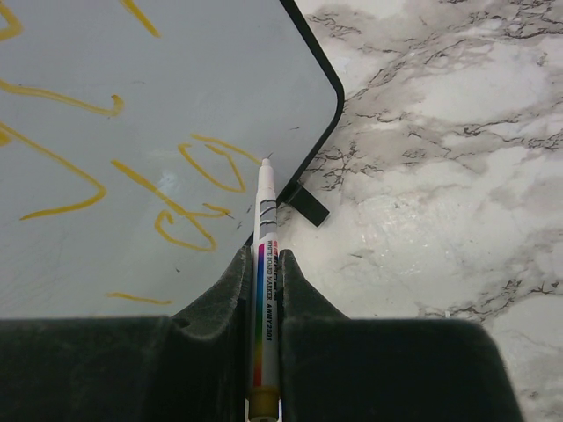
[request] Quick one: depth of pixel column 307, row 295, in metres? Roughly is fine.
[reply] It's about 0.10 metres away.
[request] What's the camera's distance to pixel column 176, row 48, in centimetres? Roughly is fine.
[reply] Approximately 13 centimetres.
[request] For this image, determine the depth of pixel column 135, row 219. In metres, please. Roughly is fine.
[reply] Approximately 0.16 metres.
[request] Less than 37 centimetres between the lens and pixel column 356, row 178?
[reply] yes
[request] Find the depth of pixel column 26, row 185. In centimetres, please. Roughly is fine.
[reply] Roughly 12 centimetres from the viewpoint.
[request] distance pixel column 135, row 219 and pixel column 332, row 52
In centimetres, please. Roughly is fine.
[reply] 18 centimetres or so.
